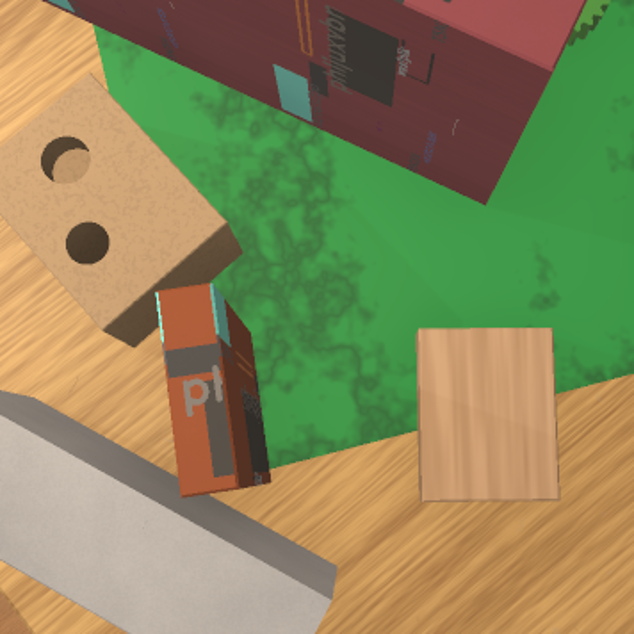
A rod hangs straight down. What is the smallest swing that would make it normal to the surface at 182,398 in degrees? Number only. 0
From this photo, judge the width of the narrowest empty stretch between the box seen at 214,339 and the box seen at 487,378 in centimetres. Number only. 5.8
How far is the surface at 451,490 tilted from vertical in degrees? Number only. 88
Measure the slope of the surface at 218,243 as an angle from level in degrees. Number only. 89
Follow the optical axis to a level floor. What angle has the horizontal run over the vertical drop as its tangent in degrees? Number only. 10
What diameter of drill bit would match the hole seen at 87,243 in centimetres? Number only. 1.6
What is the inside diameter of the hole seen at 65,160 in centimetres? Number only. 1.8
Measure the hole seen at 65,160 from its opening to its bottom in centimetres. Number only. 1.3
